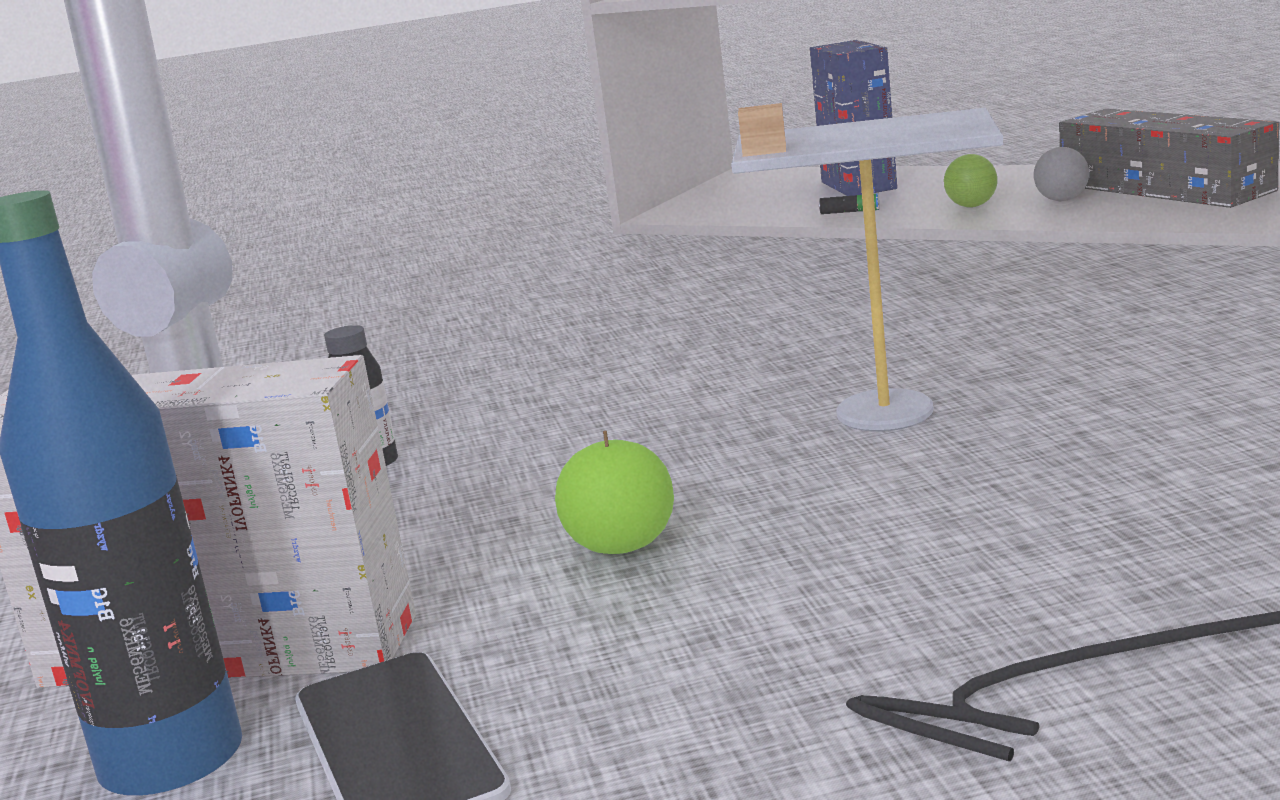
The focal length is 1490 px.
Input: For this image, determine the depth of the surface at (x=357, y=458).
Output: 0.824 meters
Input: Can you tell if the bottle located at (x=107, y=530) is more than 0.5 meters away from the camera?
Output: yes
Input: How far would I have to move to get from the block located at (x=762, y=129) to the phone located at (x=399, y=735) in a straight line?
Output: 0.481 meters
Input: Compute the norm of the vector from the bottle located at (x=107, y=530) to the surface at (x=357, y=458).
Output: 0.154 meters
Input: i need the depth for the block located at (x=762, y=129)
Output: 1.012 meters
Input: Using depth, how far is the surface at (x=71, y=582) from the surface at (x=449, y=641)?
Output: 0.228 meters
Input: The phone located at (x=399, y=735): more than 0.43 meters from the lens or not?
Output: yes
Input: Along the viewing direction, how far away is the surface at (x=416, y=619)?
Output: 0.899 meters
